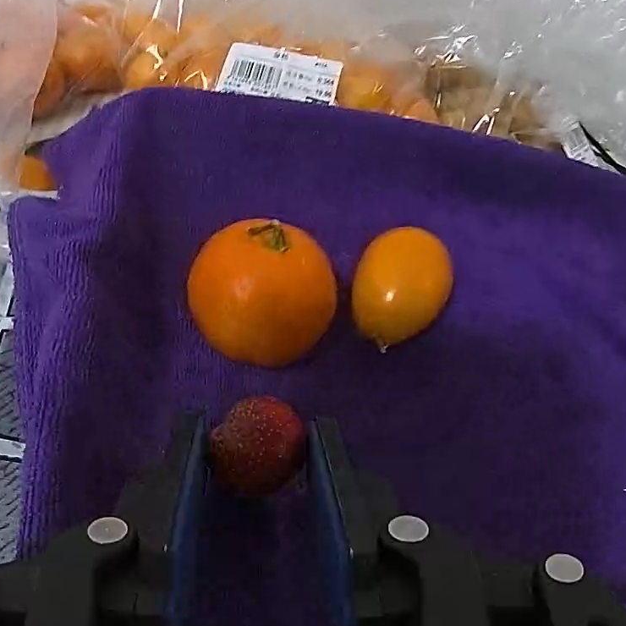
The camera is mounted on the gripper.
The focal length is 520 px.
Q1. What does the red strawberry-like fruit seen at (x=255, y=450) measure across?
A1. 0.020 m

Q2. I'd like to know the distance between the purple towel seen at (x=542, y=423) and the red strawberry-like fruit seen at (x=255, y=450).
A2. 0.109 m

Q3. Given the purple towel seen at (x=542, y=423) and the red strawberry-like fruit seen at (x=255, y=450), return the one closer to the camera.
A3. The red strawberry-like fruit

